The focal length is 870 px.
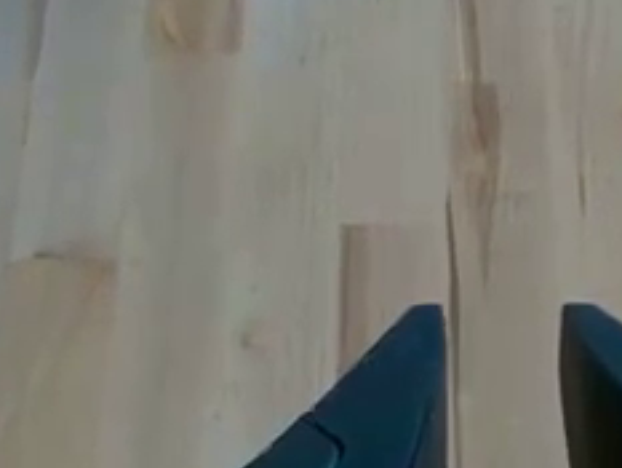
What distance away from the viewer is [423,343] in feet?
0.30

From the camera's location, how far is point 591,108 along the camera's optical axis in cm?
35.8

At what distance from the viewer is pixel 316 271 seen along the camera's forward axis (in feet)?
1.14

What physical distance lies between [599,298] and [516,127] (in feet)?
0.26

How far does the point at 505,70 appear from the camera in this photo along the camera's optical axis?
368mm

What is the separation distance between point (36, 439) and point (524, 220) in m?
0.20

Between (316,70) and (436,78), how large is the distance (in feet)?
0.17

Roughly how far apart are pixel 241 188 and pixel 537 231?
0.398ft

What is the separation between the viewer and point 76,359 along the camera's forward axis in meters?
0.34

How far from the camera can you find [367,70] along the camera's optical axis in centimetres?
37.4

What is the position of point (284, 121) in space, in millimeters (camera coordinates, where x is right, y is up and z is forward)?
(-10, 47, 369)

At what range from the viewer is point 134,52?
1.272 ft

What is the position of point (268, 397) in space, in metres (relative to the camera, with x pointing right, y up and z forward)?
(-0.015, -0.060, 0.332)

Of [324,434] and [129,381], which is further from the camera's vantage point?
[129,381]

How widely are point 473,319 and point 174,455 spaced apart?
0.12 metres

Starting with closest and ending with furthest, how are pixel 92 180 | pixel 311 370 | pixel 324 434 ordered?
pixel 324 434
pixel 311 370
pixel 92 180

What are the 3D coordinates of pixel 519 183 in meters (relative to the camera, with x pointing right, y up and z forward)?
(0.086, 0.021, 0.350)

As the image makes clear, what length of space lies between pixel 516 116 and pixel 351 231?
0.09m

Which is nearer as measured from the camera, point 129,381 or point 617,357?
point 617,357

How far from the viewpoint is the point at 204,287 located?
349 millimetres

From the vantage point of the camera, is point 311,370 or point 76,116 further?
point 76,116

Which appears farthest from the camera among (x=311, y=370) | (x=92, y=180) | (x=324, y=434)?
(x=92, y=180)

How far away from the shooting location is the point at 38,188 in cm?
37.0
